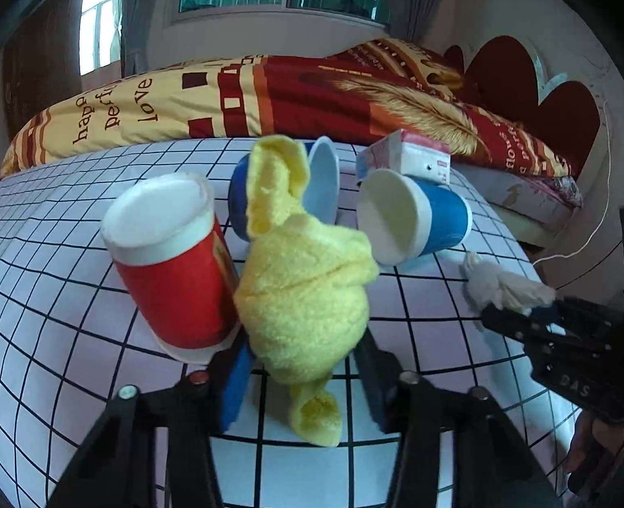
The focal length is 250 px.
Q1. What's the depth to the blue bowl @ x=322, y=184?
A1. Somewhere near 165 millimetres.

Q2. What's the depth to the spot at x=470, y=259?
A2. Somewhere near 176 millimetres.

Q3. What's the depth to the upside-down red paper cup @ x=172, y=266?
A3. Somewhere near 77 millimetres.

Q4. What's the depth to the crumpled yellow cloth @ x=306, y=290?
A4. Somewhere near 83 millimetres.

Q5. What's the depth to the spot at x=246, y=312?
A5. Somewhere near 89 millimetres.

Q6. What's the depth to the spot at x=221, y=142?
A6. Somewhere near 322 millimetres.

